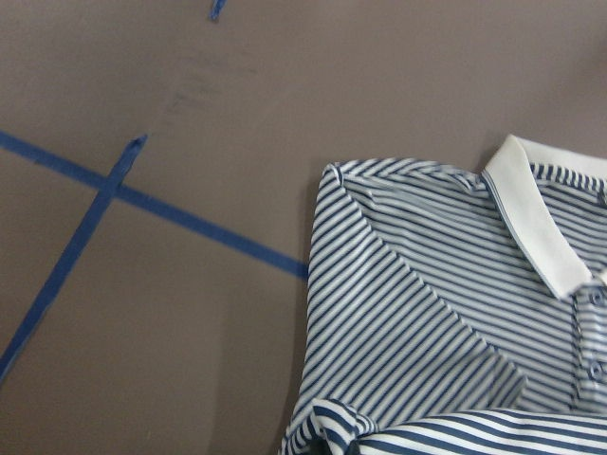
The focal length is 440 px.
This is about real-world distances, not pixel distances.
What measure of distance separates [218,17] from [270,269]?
0.198m

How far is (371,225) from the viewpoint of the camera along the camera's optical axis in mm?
299

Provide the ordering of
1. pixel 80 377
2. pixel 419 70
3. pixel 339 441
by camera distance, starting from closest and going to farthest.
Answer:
pixel 339 441, pixel 80 377, pixel 419 70

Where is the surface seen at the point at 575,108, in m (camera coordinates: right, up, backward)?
(0.225, 0.101, -0.364)

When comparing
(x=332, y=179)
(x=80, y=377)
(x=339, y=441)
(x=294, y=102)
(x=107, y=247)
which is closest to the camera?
(x=339, y=441)

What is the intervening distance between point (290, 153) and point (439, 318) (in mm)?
151

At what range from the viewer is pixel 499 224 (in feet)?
1.037

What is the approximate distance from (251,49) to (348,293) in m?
0.194

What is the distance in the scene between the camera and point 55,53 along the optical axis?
306mm

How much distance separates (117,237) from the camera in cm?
27.8

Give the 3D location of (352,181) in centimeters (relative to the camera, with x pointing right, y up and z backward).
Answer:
(3.3, 3.3, -30.4)

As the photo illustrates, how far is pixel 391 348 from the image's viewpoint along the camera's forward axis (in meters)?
0.278

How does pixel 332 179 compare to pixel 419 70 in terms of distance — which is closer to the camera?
pixel 332 179

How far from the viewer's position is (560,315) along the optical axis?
30.5 cm

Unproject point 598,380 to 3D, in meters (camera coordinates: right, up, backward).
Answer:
(0.200, -0.102, -0.297)

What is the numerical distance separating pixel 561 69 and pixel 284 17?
23.8 centimetres

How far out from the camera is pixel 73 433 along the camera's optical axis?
244 mm

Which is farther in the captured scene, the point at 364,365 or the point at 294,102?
the point at 294,102

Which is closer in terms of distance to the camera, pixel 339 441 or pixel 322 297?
pixel 339 441

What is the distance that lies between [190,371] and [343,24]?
28.1 cm

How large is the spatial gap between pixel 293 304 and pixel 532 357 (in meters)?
0.163

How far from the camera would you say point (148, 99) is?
1.007ft

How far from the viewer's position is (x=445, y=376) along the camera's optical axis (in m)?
0.278
